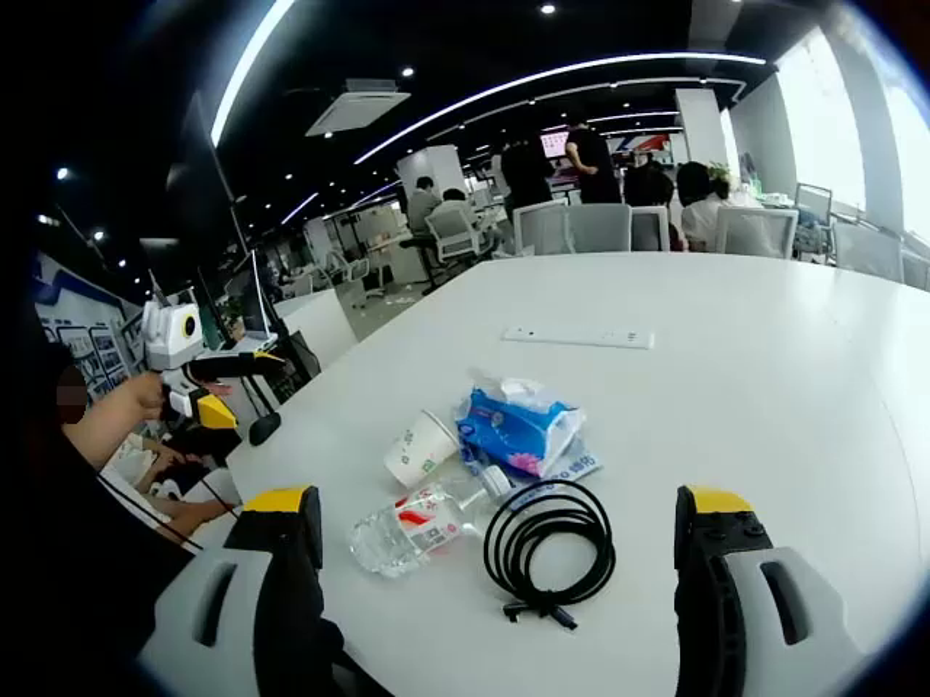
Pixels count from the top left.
How far is the white paper cup from me, looking through this camera? Measure in centimetres. Just the number.
34.0
How far away does the small plastic bottle sit from the point where this was shot? Measure in centimetres. Just the number.
25.1
More than 2.9 cm wide: is that true of the white paper cup? (yes/no)
yes
